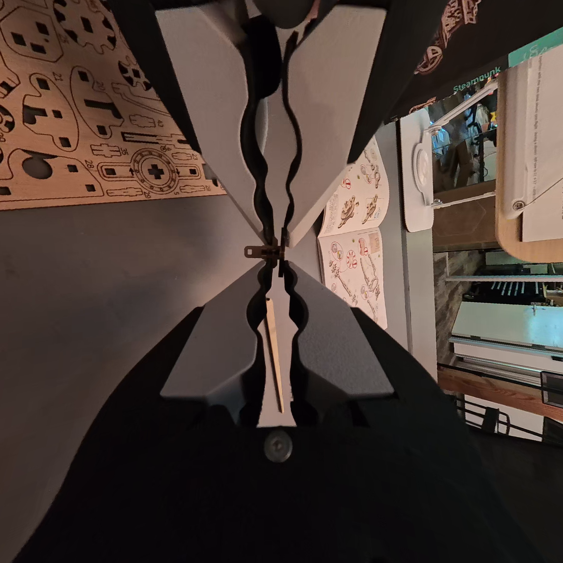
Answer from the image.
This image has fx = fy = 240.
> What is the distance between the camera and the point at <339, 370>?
7.0 cm
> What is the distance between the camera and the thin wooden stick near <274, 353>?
20.1 cm
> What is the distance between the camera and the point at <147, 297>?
13.8 cm
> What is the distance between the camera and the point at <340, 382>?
6.7 cm
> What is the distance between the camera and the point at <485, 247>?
216.4 cm
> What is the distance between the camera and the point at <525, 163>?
28.4 cm
